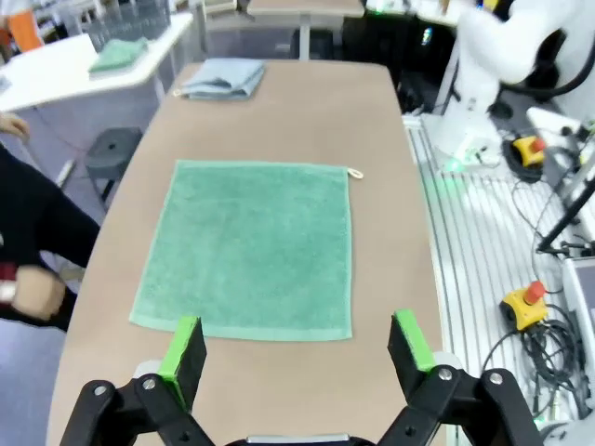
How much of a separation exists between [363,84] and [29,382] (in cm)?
188.5

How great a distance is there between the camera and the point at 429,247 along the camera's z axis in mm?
543

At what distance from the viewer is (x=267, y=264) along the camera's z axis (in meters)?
0.53

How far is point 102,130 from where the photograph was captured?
2.11 metres

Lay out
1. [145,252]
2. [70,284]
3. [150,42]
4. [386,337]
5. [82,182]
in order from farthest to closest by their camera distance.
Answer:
[82,182], [70,284], [150,42], [145,252], [386,337]

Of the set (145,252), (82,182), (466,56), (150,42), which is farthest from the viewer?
(82,182)

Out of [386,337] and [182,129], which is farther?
[182,129]

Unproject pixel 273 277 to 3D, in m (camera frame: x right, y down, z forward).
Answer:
(-0.034, 0.074, 0.516)

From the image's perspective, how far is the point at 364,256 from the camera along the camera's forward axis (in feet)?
1.76

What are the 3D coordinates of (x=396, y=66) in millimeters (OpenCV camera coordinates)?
(614, -994, 1834)

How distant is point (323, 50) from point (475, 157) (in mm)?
1587

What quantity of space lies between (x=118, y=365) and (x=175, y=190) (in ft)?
1.10

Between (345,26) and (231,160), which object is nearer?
(231,160)

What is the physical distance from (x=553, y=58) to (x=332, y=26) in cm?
186.4

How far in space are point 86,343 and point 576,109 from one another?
3.43 meters

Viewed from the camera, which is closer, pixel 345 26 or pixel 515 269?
pixel 515 269

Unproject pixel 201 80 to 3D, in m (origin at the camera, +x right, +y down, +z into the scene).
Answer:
(-0.245, -0.386, 0.794)

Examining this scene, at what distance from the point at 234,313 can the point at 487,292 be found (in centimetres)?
53.0

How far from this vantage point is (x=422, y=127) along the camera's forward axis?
928mm

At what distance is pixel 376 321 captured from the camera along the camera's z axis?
475 millimetres

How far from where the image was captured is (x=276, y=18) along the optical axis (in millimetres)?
2909

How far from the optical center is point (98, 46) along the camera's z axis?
1016 millimetres

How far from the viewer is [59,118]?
2.24 metres
